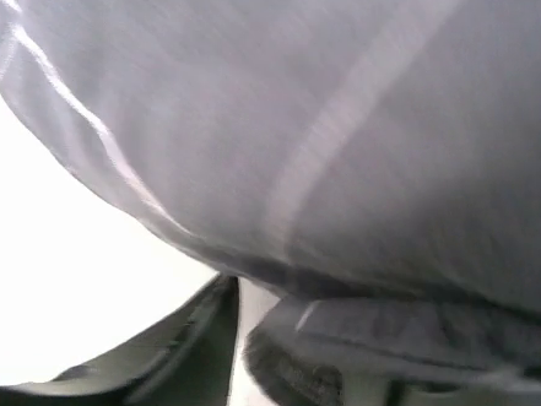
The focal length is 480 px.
1. What is the distance between the camera and the pillowcase located at (x=406, y=108)?
8.7 centimetres
2. Between the pillowcase located at (x=406, y=108) and the spot at pixel (x=376, y=104), what's the distance?
0.6 centimetres
3. So how far is the spot at pixel (x=476, y=210) from the spot at pixel (x=494, y=233)?
0.6 centimetres
4. Depth comparison between the spot at pixel (x=494, y=233) and the spot at pixel (x=244, y=194): which is farther?
the spot at pixel (x=244, y=194)
5. What's the depth to the spot at pixel (x=460, y=71)?
8.1 centimetres
6. I want to know how far the spot at pixel (x=486, y=222) is from the camera.
8.6 centimetres
7. For this image, is the spot at pixel (x=447, y=263) less than 4 centimetres away from the camera? Return a boolean.
false
8. For the log: distance between the spot at pixel (x=447, y=263) and the spot at pixel (x=486, y=222)?
1.1 centimetres
